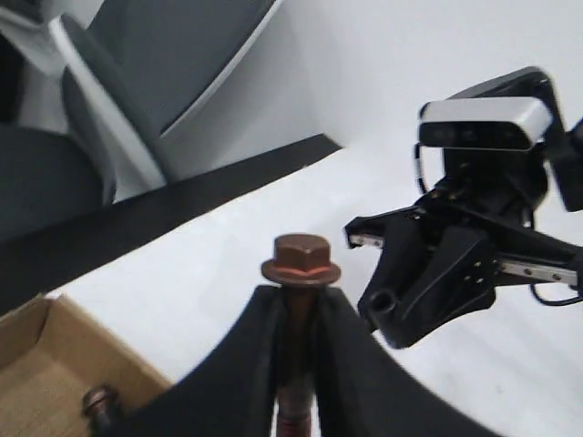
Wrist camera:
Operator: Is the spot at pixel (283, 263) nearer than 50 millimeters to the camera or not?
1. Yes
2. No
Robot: 2. No
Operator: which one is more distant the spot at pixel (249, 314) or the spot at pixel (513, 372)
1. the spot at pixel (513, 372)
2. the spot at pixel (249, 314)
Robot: 1. the spot at pixel (513, 372)
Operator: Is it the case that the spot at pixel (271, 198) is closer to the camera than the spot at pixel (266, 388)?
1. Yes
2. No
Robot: 2. No
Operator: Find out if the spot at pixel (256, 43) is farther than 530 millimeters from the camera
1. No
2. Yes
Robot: 2. Yes
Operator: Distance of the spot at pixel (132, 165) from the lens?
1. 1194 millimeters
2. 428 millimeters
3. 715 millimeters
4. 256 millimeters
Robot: 2. 428 millimeters
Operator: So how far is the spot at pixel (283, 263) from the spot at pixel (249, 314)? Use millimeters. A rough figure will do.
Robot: 15 millimeters
